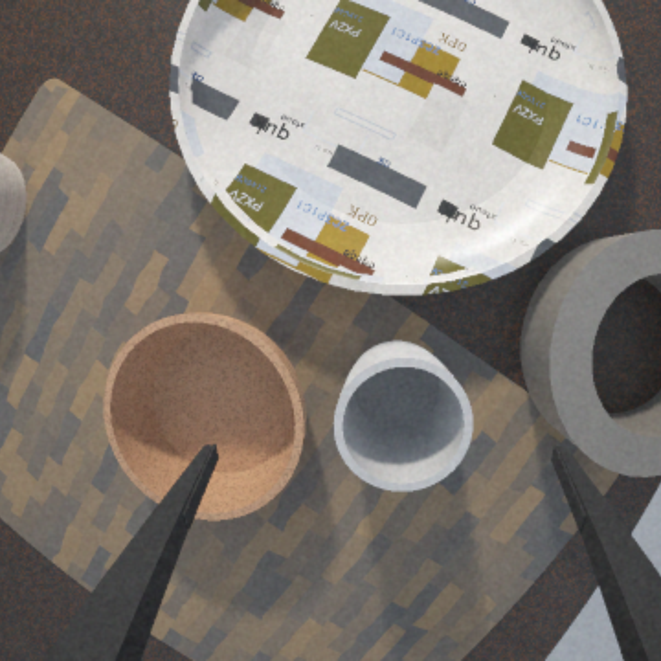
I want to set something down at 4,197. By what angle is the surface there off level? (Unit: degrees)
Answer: 86°
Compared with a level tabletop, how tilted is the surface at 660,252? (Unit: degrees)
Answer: 0°
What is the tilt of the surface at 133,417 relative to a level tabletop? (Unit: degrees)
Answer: 79°
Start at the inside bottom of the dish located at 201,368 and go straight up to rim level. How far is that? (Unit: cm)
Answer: 3.7 centimetres
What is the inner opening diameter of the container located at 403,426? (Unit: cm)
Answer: 4.6 centimetres
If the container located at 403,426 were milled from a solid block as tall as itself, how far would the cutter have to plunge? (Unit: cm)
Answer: 6.9 centimetres
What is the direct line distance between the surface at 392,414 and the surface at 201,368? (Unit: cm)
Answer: 10.1 centimetres
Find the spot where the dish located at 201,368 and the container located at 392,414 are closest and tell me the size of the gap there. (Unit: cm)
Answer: 1.7 centimetres
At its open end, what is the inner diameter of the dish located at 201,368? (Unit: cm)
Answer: 9.1 centimetres
